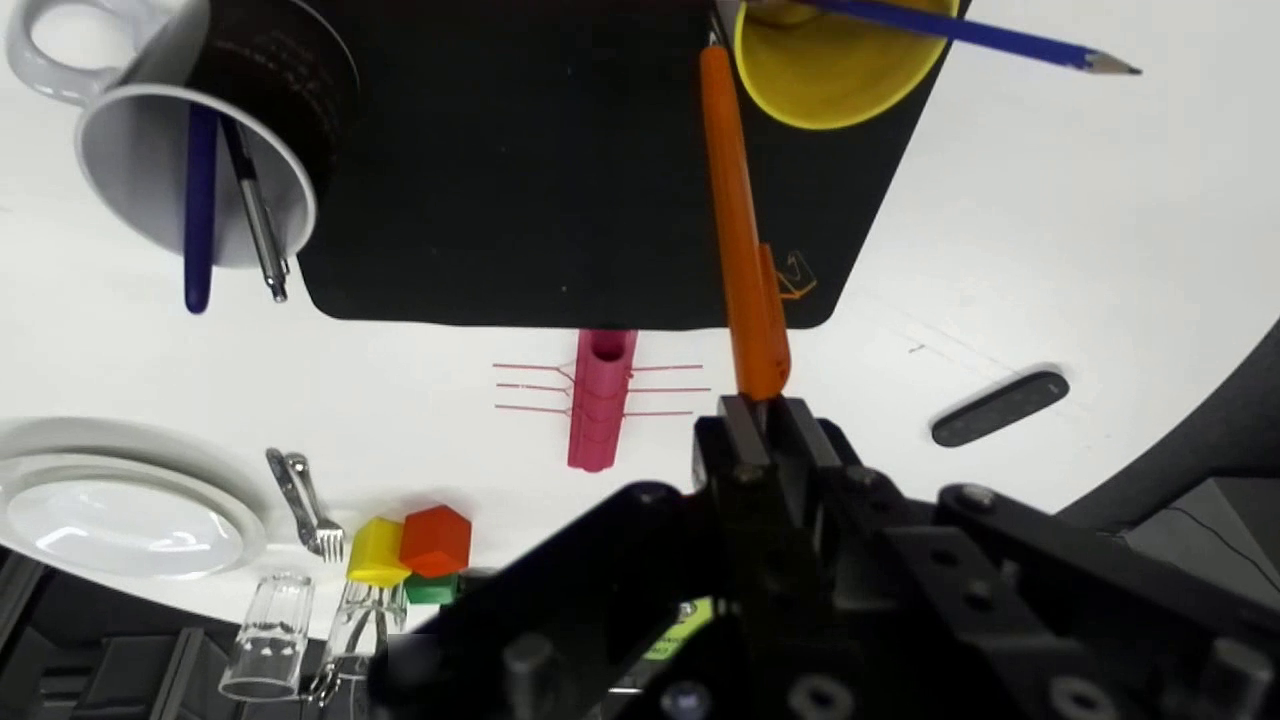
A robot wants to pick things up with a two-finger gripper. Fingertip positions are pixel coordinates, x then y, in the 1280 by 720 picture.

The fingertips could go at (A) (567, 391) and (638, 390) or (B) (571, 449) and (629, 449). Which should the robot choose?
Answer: A

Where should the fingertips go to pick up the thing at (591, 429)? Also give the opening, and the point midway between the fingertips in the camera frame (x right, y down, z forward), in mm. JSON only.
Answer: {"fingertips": [[564, 407], [635, 408]], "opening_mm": 59, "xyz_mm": [-25, 41, 570]}

